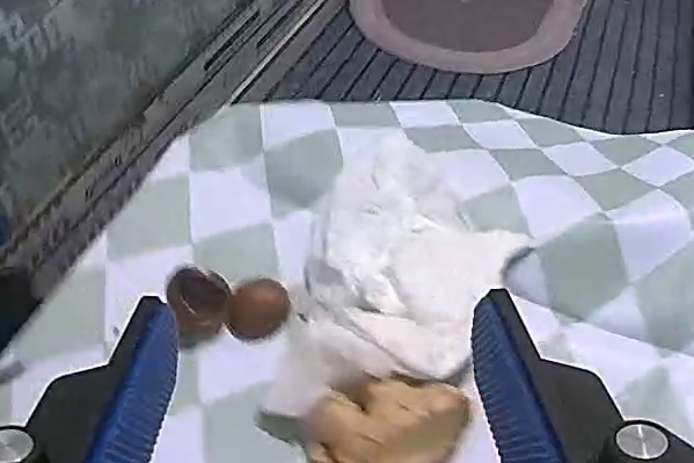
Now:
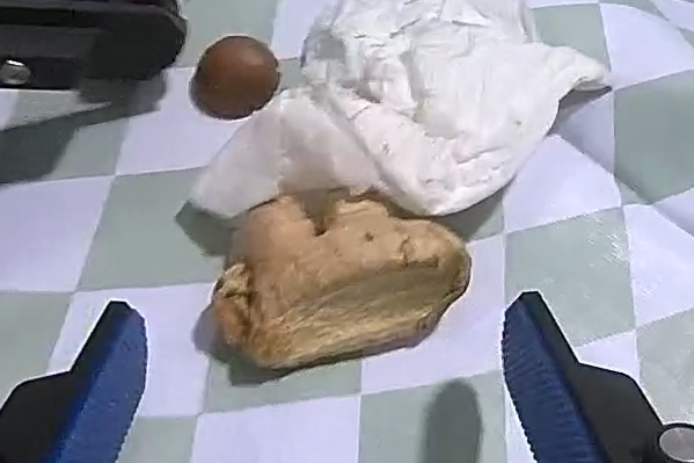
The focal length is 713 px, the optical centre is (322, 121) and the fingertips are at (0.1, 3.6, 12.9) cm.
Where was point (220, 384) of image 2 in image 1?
out of view
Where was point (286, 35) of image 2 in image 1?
[288, 268]
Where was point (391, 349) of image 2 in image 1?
out of view
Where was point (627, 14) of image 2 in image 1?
[533, 183]
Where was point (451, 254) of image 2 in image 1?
[458, 401]
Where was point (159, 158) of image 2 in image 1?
[226, 384]
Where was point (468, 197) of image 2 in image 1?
[457, 360]
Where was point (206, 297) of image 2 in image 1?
out of view
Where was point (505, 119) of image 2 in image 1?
[467, 297]
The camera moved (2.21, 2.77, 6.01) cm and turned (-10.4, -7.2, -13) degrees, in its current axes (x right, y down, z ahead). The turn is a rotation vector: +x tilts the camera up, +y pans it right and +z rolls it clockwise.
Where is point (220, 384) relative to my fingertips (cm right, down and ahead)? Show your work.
Same point in image 1: out of view, so can't triangulate
Depth by eye ≈ 12.3 cm
Right of the camera ≈ -1.9 cm
Down from the camera ≈ 4.8 cm
Offset = (right, down, depth) - fingertips = (-1.9, 4.8, 12.3) - (0.1, 3.6, 12.9) = (-2.0, 1.2, -0.6) cm
Between the fingers? yes
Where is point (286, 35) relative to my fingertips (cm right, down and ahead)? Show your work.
Same point in image 1: (288, 268)
Lens distortion: small
Corrected for the turn = (288, 268) rotated by (10.4, 7.2, 13) degrees = (360, 136)
Shift in y = 136 - 35 = 101 px
Pixels from centre = 136 - 121 = 15 px
Depth = (focal length * move down - pixels from centre * move ahead) / shift = (713 * 2.77 - 15 * 6.01) / 101 = (1975.01 - 90.15) / 101 = 1884.86 / 101 = 18.7 cm
Right of the camera = (x - centre x) * depth / focal length = (286 - 322) * 18.7 / 713 = -0.9 cm
Down from the camera = (y - centre y) * depth / focal length = (35 - 121) * 18.7 / 713 = -2.3 cm
Offset = (right, down, depth) - fingertips = (-0.9, -2.3, 18.7) - (0.1, 3.6, 12.9) = (-1.0, -5.9, 5.8) cm
Between the fingers? no
